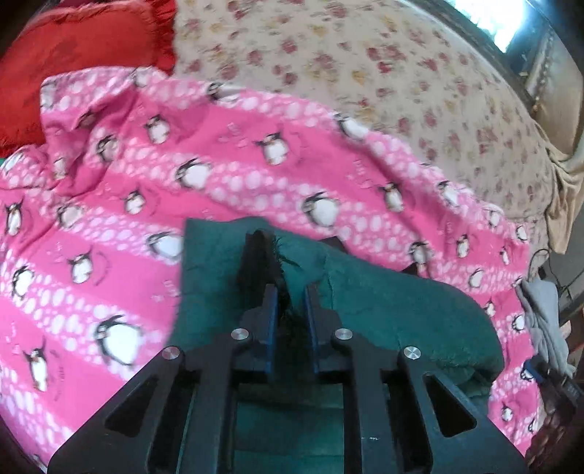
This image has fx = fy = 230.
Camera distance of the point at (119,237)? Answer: ~23.6 centimeters.
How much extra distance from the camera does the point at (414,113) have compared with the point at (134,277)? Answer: ~7.9 centimeters.
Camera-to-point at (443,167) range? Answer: ~31.1 centimeters.
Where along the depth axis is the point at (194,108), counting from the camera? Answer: ~25.4 centimeters.
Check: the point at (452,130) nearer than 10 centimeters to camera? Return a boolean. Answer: False
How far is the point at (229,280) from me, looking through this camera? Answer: ~18.7 centimeters.
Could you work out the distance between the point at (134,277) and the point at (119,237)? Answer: ~7.6 centimeters.
